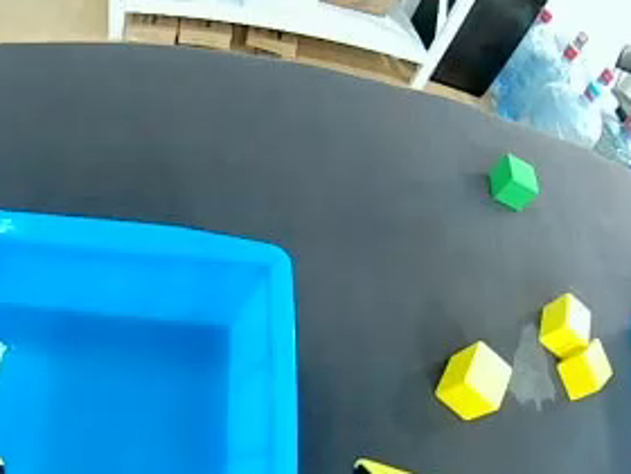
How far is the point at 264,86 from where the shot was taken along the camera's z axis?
0.353 meters

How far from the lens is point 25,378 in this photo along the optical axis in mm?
188

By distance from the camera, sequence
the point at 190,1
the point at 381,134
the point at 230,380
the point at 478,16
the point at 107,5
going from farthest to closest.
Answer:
1. the point at 478,16
2. the point at 107,5
3. the point at 190,1
4. the point at 381,134
5. the point at 230,380

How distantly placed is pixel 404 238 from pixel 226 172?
127mm

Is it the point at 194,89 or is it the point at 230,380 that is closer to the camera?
the point at 230,380

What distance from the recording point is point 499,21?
67.36 inches

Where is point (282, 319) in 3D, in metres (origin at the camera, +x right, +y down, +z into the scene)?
(-0.012, 0.031, 0.179)

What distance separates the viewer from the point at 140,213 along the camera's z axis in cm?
25.8

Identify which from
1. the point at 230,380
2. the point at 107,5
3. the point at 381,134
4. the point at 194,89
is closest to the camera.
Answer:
the point at 230,380

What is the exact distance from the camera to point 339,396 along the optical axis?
24.7 cm

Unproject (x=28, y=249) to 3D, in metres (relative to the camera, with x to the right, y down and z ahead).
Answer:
(-0.115, 0.003, 0.166)

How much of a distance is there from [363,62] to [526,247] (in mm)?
1532

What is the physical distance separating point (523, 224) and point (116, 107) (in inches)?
13.34

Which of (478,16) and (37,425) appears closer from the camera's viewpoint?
(37,425)

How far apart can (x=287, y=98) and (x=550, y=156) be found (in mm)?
311

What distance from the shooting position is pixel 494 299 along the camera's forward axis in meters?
0.331

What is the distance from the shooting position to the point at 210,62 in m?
0.348

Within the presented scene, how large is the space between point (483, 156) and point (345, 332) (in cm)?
24.1

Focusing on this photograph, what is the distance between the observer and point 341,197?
1.051 ft

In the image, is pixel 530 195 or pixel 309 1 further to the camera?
pixel 309 1

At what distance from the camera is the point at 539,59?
1724mm

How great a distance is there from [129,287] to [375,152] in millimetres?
222

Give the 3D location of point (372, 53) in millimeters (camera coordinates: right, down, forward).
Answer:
(265, -731, 1812)
